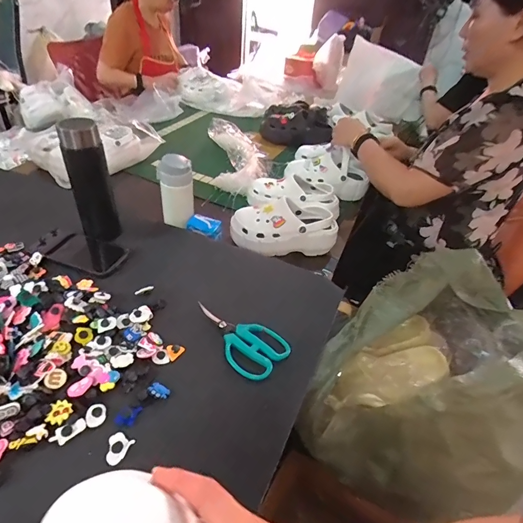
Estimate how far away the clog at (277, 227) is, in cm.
86.6
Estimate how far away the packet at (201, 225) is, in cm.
76.8
